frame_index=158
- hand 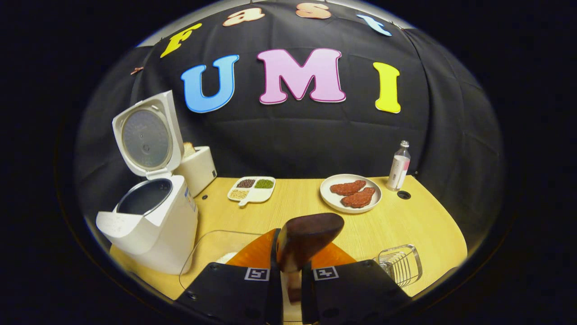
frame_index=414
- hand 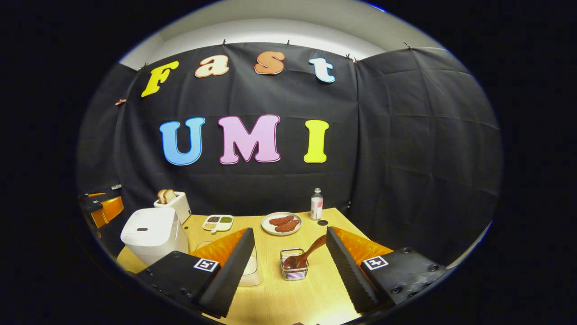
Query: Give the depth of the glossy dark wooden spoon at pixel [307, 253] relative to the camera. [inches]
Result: 13.0
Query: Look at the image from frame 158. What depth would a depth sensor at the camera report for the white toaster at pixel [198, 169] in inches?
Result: 19.2
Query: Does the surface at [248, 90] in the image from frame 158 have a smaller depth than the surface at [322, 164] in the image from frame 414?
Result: yes
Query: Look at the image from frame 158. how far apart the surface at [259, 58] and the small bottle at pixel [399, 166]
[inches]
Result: 28.8
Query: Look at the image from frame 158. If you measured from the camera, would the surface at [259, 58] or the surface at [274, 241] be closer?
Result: surface at [274, 241]
